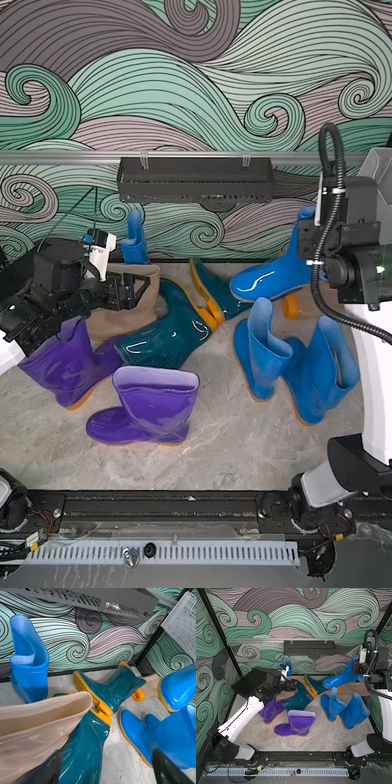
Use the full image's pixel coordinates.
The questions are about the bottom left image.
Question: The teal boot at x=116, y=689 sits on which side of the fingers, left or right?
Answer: right

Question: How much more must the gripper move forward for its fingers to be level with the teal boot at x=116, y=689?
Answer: 15.6in

